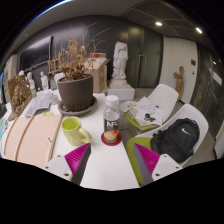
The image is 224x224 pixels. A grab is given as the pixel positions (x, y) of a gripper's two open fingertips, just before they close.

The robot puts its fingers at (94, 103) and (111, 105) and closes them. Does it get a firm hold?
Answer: No

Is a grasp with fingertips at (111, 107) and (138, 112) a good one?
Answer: No

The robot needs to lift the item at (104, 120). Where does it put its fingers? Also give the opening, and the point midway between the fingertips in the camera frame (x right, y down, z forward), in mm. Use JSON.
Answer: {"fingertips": [[103, 105], [119, 109]], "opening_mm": 52, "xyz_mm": [-4, -12, 269]}

